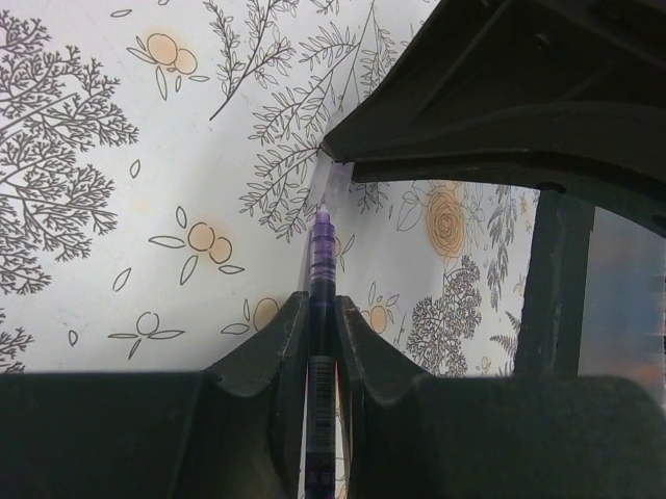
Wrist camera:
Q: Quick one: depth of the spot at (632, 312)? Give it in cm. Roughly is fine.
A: 51 cm
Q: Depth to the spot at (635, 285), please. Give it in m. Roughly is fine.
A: 0.53 m
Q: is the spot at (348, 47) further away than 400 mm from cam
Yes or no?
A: no
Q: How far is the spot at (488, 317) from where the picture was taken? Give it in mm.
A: 256 mm
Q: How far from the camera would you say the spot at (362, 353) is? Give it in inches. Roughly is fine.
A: 4 in
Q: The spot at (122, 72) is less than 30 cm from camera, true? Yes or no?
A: yes
